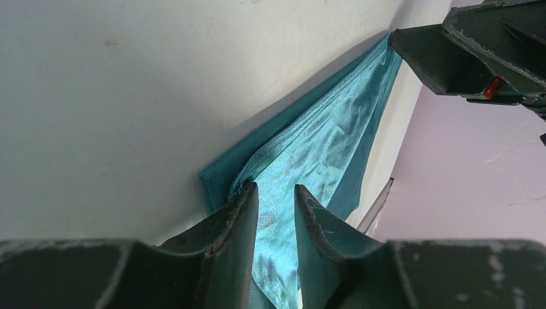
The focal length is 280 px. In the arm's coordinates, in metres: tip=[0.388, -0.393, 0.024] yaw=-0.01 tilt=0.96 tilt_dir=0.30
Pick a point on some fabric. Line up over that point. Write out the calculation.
Fabric: at (311, 154)
Going straight down, the gripper lands at: (260, 182)
Offset right in the image ≈ 0.054 m
Offset up in the image ≈ -0.011 m (as if seen from straight overhead; perspective puts the point's pixel above the landing spot)
Image right, in the arm's axes = (cos(yaw), sin(yaw)) = (cos(-0.01), sin(-0.01)) = (1.000, -0.010)
Image up, in the arm's axes = (-sin(yaw), cos(yaw)) = (0.010, 1.000)
Move = offset right × image right + offset up × image up = 0.054 × (1.000, -0.010) + (-0.011) × (0.010, 1.000) = (0.054, -0.012) m
Target = tip + move = (0.388, -0.393) + (0.054, -0.012) = (0.442, -0.405) m
Distance to move = √(0.054² + (-0.012)²) = 0.055 m
Lined up already (within 0.02 m)? 0.055 ≥ 0.02, so no
